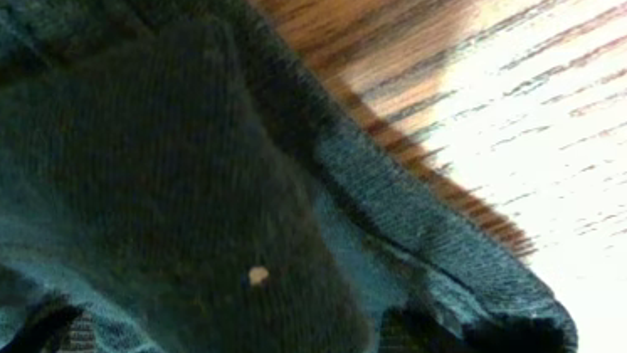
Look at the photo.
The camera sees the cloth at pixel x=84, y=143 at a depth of 6.6 cm.
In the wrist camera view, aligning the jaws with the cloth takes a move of 1.8 cm to the left and 4.2 cm up.
